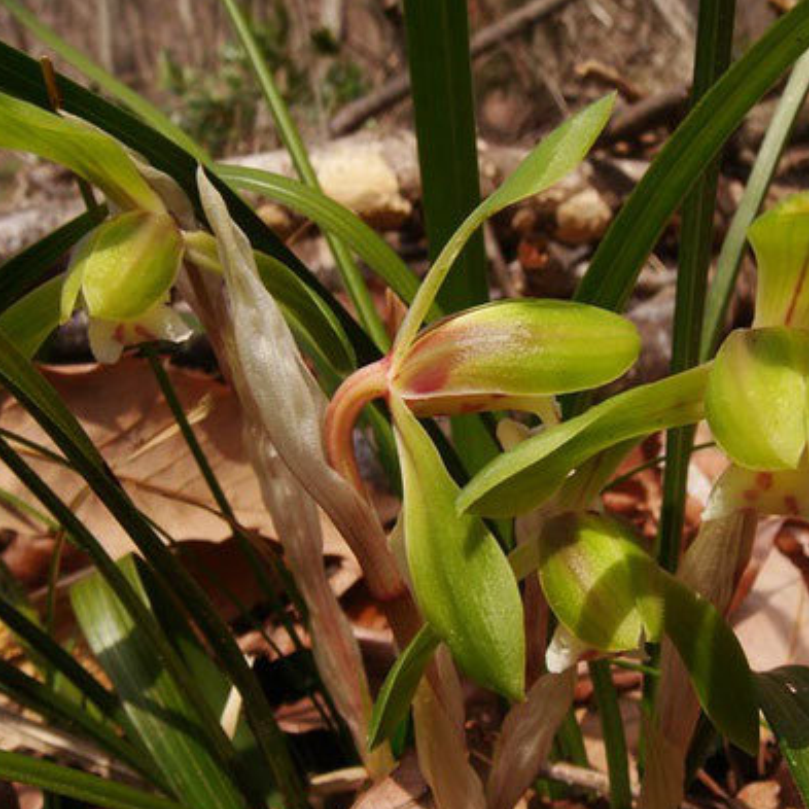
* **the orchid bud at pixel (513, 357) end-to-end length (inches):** 1.0
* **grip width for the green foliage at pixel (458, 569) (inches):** 0.4
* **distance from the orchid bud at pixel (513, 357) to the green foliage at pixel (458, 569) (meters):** 0.023
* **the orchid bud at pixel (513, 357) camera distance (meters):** 0.130
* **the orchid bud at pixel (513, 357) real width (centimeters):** 1.1
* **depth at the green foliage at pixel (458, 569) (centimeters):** 12.7
